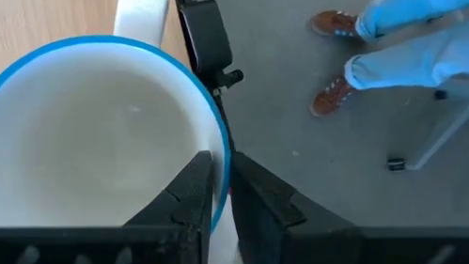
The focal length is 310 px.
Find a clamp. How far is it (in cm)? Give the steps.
Location: (205, 28)
Edges: (181, 22), (218, 8)
Apparent span = √((218 − 181)² + (22 − 8)²) = 40 px
True span ≈ 2.6 cm
Distance from the camera = focal length × true span ÷ apparent span = 310 × 2.6 ÷ 40 = 20.1 cm
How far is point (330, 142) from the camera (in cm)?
116.3
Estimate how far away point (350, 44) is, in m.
1.174
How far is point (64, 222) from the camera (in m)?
0.112
